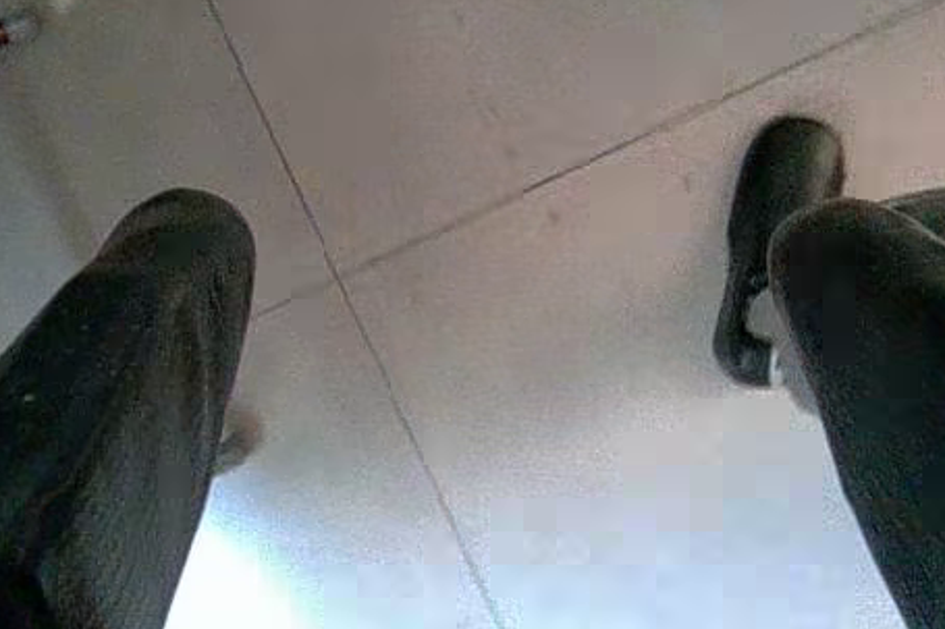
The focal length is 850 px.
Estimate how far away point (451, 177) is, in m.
0.645
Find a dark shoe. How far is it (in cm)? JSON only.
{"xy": [792, 173], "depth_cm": 58.3}
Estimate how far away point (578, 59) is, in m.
0.619
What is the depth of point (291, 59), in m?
0.658
